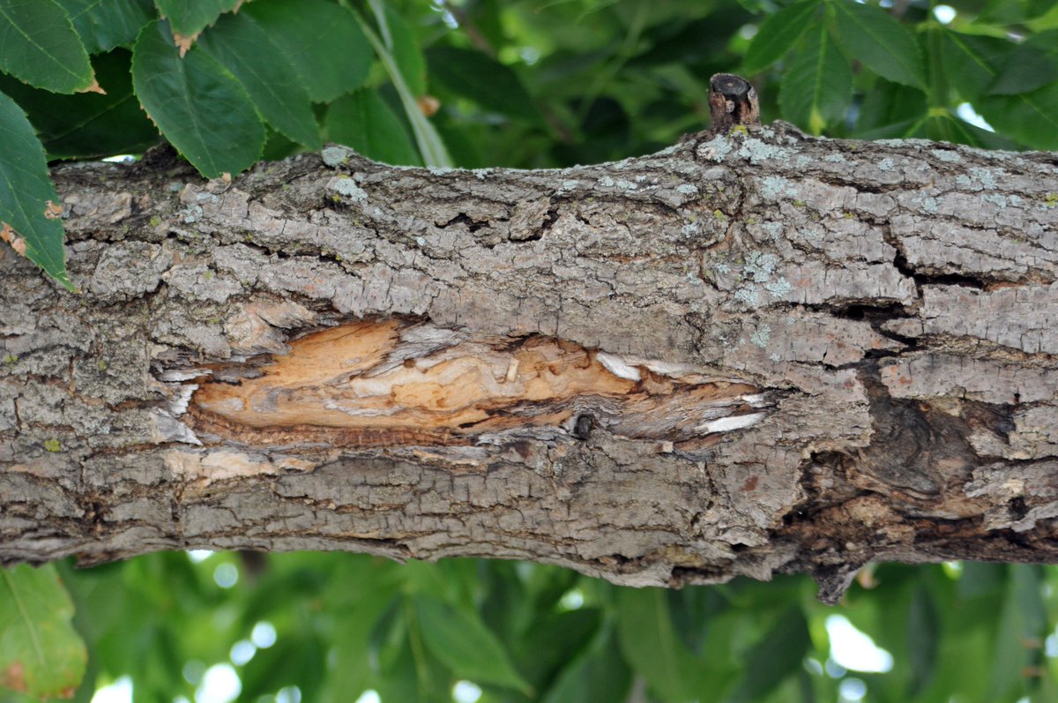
Input: how far away is pixel 594,289 from the camera in this shot
Report lengths in cm. Just the number.
Output: 37.3
Input: I want to know how far the green leaf at 196,104 is from the camera. Report lengths in cm. Just the number.
Output: 40.2
Input: Tell me how far into the scene pixel 2,181 sits, measured from the camera. Report lengths in cm. Just the number.
Output: 36.6
Input: How long would a straight line from pixel 594,289 to the green leaf at 196,104 be, in cm? Just the number.
Output: 14.6
Input: What is the depth value of pixel 638,251, in cm? Just the number.
Output: 37.5
